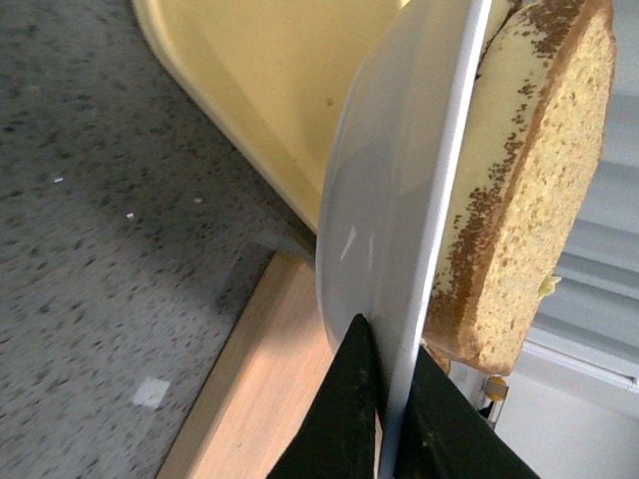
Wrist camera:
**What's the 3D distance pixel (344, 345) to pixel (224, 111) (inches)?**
4 in or so.

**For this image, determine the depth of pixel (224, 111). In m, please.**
It's 0.15 m away.

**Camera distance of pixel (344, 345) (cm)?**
It's about 9 cm away.

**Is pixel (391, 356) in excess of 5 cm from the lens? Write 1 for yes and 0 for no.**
1

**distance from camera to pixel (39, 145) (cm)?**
Approximately 12 cm.

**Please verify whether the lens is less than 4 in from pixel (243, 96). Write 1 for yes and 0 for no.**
0

